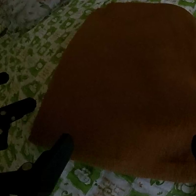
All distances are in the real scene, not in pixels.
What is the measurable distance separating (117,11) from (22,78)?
254mm

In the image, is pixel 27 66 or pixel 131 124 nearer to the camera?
pixel 131 124

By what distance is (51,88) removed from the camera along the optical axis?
22.0cm

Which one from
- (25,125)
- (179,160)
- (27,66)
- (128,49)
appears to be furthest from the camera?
(27,66)

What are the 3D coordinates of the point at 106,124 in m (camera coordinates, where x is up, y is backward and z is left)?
(-0.029, -0.162, -0.008)

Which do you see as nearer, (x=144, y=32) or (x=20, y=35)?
(x=144, y=32)

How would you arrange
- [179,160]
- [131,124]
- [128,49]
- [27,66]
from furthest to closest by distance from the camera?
[27,66], [128,49], [131,124], [179,160]

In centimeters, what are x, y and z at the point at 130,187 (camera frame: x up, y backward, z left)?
(-10.6, -15.4, -3.2)

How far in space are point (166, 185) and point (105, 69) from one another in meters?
0.16

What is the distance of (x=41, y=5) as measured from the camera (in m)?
0.43

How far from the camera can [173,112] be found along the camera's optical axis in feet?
0.46

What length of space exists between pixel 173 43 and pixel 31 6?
0.49 m

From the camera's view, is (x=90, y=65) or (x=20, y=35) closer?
(x=90, y=65)

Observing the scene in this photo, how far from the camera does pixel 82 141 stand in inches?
6.52

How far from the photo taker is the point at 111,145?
15.1cm

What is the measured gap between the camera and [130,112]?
157 millimetres

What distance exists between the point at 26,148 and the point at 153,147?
0.683 feet

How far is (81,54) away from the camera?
22.4 cm

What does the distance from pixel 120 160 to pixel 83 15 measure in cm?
35.6

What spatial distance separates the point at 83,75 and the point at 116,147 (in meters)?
0.10

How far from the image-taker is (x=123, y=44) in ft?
0.67

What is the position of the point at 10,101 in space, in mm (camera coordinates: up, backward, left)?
(-10, -316, 210)

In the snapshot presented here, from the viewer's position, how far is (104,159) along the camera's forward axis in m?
0.15
